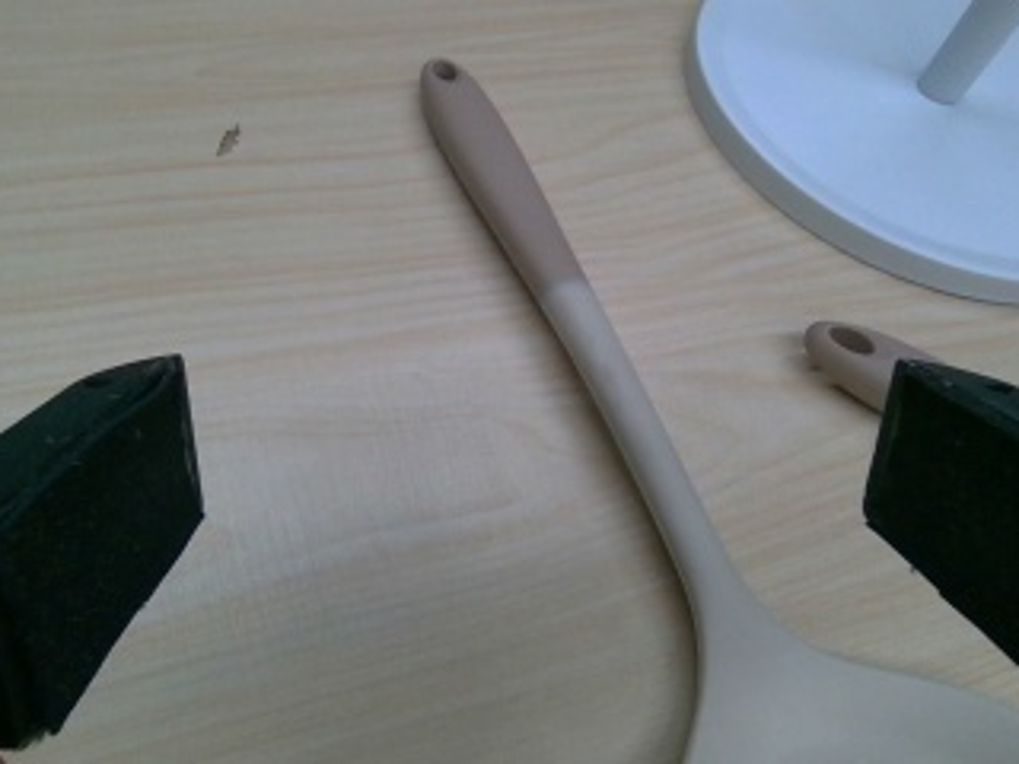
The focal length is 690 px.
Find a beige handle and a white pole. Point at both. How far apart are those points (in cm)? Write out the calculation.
Beige handle: at (858, 354), depth ≈ 20.7 cm
White pole: at (979, 33), depth ≈ 26.4 cm
Offset across the image ≈ 14.8 cm
Depth offset = 26.4 - 20.7 = 5.7 cm
Distance = √(offset across the image² + depth offset²) = √(14.8² + 5.7²) = 15.9 cm
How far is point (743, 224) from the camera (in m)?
0.251
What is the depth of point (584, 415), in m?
0.204
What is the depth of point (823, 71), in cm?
28.6
